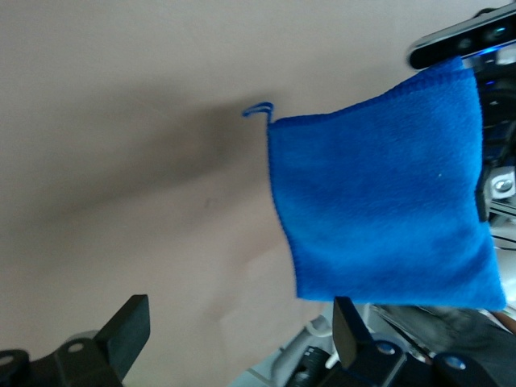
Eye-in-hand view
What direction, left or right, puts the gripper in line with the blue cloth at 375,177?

right

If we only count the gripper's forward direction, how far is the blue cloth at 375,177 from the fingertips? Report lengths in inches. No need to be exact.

3 in

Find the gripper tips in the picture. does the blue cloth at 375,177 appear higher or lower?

higher

